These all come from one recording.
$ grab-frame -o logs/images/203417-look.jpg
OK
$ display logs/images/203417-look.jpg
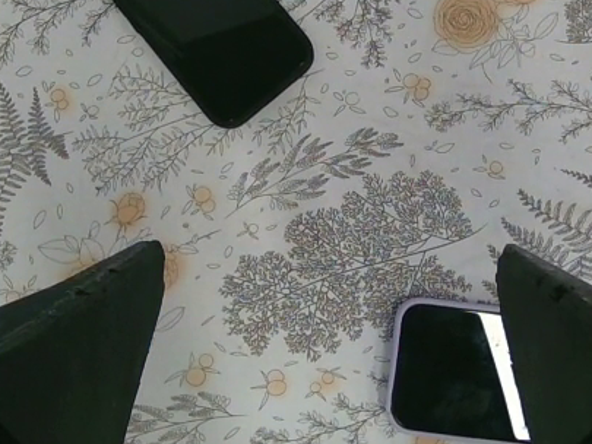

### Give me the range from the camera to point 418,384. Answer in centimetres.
32.2 cm.

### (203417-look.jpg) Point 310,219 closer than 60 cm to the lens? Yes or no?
yes

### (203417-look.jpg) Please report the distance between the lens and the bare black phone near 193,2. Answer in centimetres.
The bare black phone near 193,2 sits about 33.7 cm away.

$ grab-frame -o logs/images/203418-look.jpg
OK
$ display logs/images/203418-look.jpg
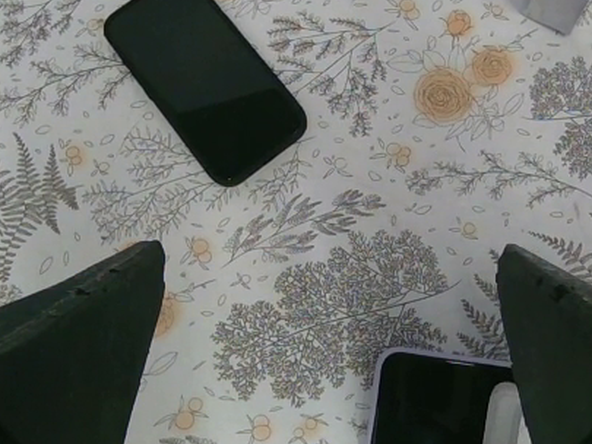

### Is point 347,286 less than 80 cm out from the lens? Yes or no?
yes

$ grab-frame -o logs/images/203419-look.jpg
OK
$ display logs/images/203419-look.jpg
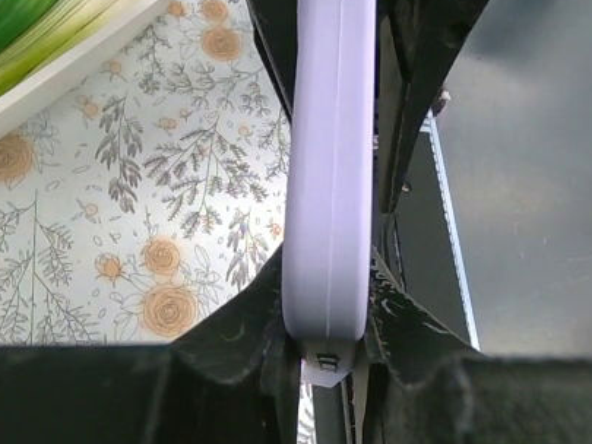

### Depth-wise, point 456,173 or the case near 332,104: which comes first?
The nearer one is the case near 332,104.

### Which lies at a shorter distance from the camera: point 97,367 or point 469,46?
Pretty sure it's point 97,367.

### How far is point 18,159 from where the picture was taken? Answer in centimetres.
44.2 cm or so.

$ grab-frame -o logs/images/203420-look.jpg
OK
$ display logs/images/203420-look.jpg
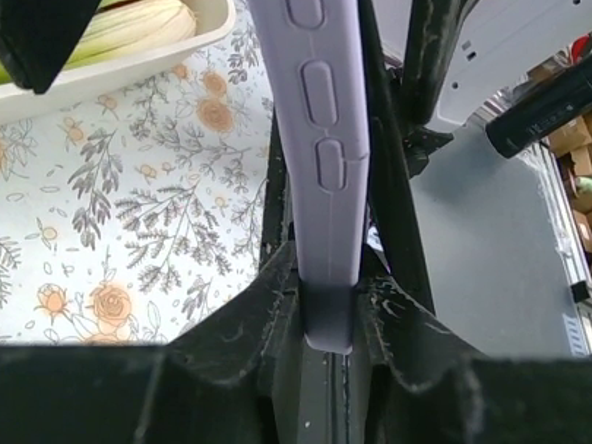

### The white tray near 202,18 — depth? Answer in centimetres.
That's 52.0 cm.

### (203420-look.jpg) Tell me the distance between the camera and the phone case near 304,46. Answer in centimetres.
Around 7.5 cm.

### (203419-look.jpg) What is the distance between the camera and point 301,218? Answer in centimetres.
Its depth is about 7.6 cm.

